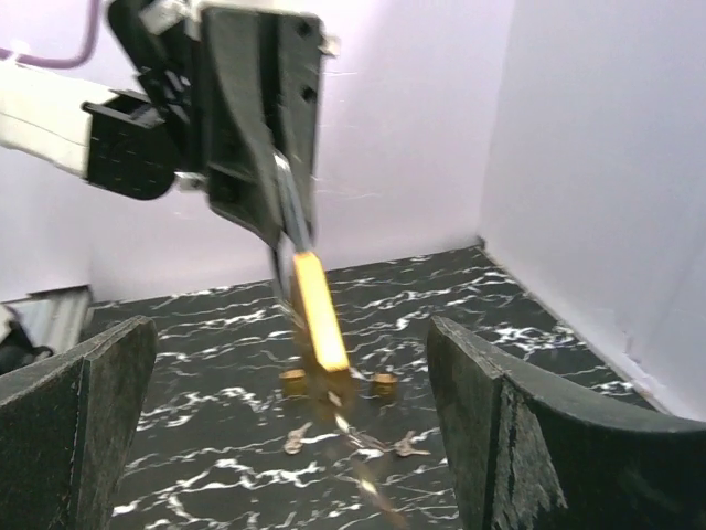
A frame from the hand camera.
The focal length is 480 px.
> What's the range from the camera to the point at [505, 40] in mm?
805 mm
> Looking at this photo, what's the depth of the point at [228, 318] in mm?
734 mm
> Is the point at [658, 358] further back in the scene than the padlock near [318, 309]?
Yes
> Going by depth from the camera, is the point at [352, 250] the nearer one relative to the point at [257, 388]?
No
